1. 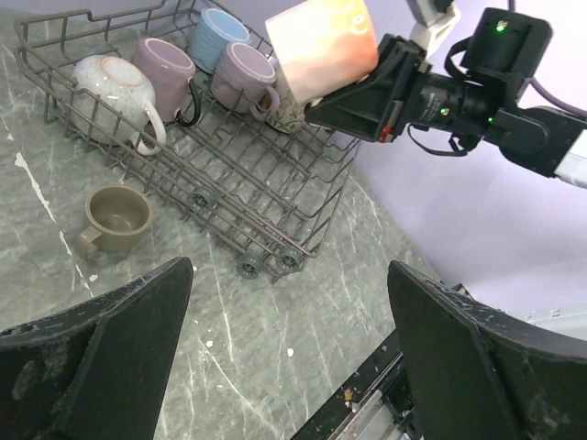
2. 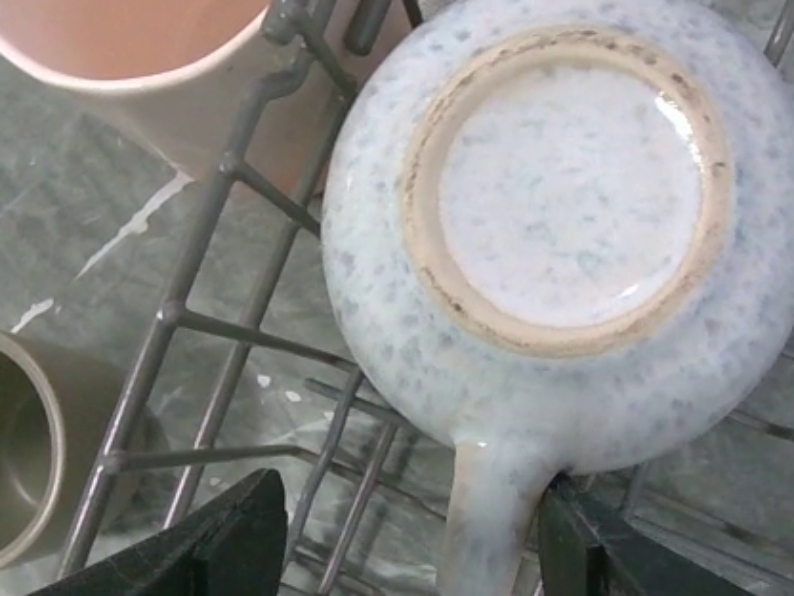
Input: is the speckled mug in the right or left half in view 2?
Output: Right.
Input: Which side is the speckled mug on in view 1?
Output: Left.
